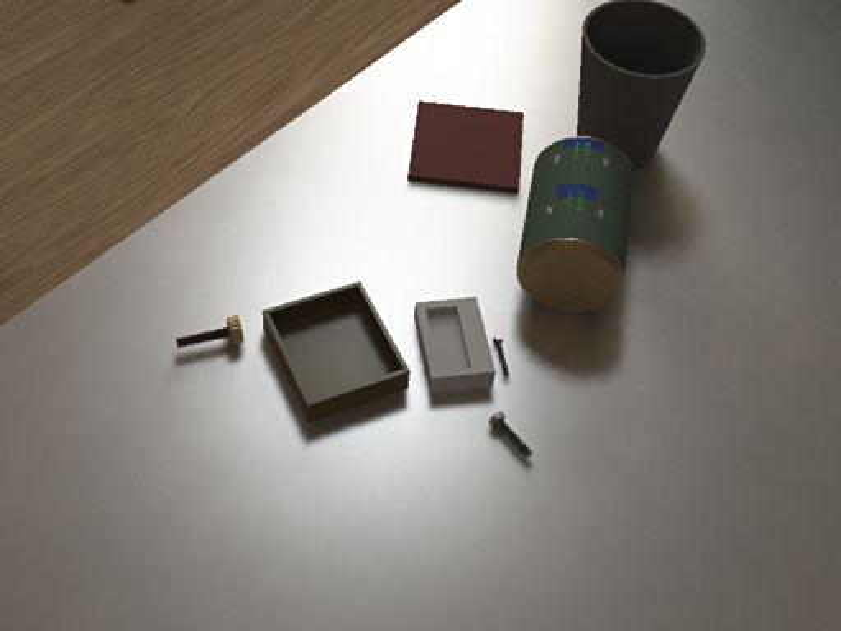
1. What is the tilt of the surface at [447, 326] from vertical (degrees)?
90
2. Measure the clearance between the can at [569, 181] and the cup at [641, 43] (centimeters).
4
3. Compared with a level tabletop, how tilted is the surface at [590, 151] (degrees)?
0
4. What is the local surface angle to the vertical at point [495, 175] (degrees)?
90
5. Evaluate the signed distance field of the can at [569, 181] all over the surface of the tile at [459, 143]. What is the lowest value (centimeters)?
2
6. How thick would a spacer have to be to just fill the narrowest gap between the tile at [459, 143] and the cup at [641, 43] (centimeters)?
4
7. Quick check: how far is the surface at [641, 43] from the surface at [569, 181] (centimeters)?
17
